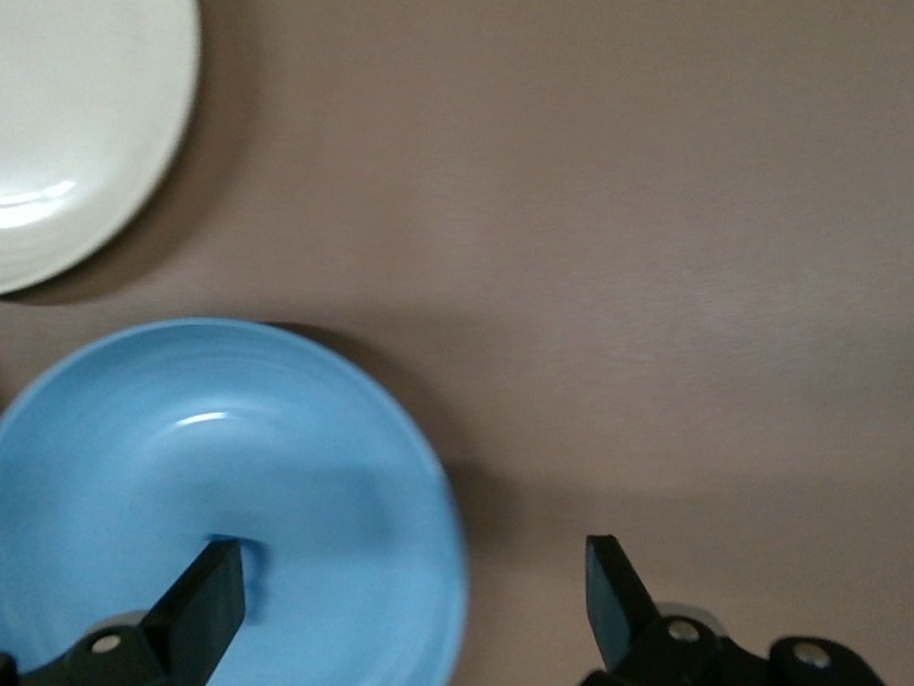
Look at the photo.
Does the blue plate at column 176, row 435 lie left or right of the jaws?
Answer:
left
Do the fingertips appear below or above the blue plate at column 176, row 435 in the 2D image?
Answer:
below
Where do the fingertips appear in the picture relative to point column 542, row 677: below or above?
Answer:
above
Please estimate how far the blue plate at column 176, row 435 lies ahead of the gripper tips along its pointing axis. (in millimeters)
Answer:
82
